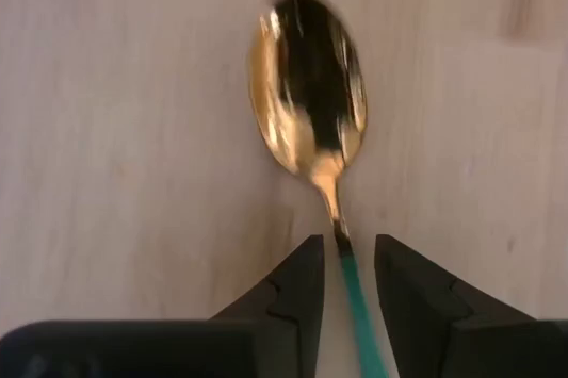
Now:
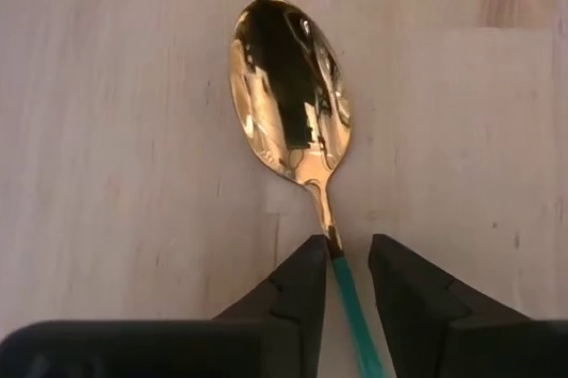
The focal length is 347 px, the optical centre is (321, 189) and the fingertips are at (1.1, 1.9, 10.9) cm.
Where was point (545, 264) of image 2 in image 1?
[532, 267]
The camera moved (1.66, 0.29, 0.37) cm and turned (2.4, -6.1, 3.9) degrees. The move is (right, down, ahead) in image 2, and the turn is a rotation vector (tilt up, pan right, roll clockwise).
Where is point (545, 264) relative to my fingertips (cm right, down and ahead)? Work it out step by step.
Match in image 1: (532, 267)
Lens distortion: small
With the camera's turn undone = (532, 267) rotated by (-2.4, 6.1, -3.9) degrees = (595, 272)
Disparity in x = 595 − 545 = 50 px
Pixels from centre = 595 − 321 = 274 px
Depth = (focal length × move right − pixels from centre × move ahead) / disparity = (347 × 1.66 − 274 × 0.37) / 50 = (576.02 − 101.38) / 50 = 474.64 / 50 = 9.5 cm
Right of the camera = (x − centre x) × depth / focal length = (545 − 321) × 9.5 / 347 = 6.1 cm
Down from the camera = (y − centre y) × depth / focal length = (264 − 189) × 9.5 / 347 = 2.1 cm
From the fingertips = (right, down, depth) − fingertips = (6.1, 2.1, 9.5) − (1.1, 1.9, 10.9) = (5.0, 0.2, -1.4) cm
Between the fingers? no
